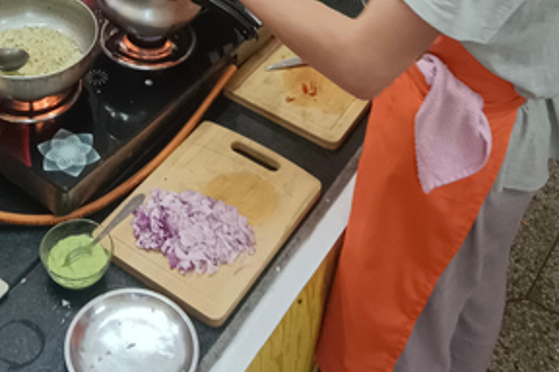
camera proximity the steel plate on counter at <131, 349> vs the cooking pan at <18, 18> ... the steel plate on counter
